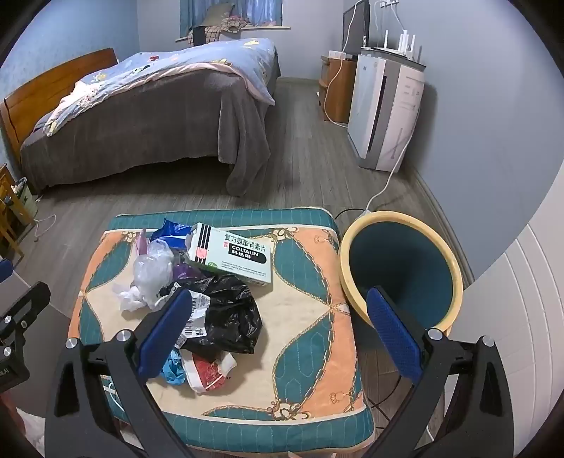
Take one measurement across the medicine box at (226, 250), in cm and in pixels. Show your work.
True size ≈ 13.0 cm
Edge pixels: (191, 239), (271, 265)
Size in the image = √((271 - 191)² + (265 - 239)²) = 84 px
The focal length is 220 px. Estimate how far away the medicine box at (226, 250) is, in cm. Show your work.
Distance = focal length × true size / size in the image = 220 × 13.0 / 84 = 34.0 cm
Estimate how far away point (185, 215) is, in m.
0.424
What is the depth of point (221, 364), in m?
0.225
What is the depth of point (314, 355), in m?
0.258
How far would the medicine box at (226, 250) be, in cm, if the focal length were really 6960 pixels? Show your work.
Distance = focal length × true size / size in the image = 6960 × 13.0 / 84 = 1077.1 cm
